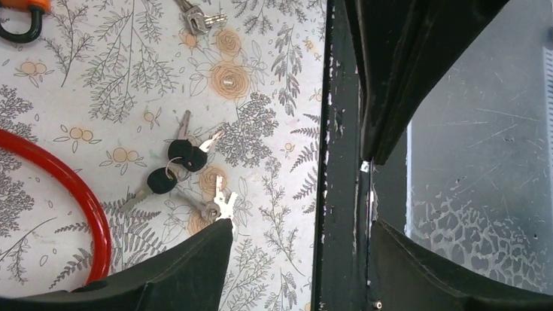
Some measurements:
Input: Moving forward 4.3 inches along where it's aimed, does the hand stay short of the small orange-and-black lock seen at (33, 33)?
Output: yes
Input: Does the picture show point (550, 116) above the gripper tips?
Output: yes
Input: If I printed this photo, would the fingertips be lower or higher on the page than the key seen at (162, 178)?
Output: lower
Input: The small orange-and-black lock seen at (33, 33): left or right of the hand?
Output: left
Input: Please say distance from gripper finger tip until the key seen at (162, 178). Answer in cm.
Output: 19.0
